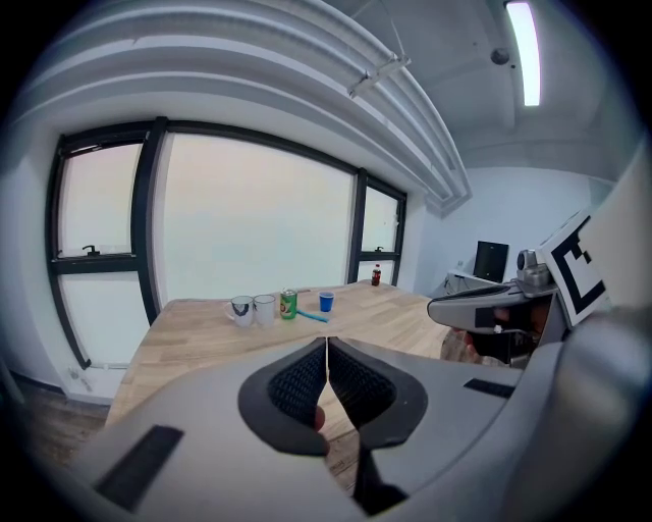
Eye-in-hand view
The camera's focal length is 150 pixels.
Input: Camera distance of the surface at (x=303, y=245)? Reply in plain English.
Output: The surface at (x=303, y=245) has a depth from the camera of 1.250 meters.
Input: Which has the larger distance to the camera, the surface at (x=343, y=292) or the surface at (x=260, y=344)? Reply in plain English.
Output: Ranking the surface at (x=343, y=292) and the surface at (x=260, y=344) by depth, the farther comes out as the surface at (x=343, y=292).
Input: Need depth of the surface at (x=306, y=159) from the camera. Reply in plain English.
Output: Relative to the camera, the surface at (x=306, y=159) sits at a depth of 1.106 meters.
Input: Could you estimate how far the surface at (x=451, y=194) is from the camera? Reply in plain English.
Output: Relative to the camera, the surface at (x=451, y=194) sits at a depth of 1.993 meters.
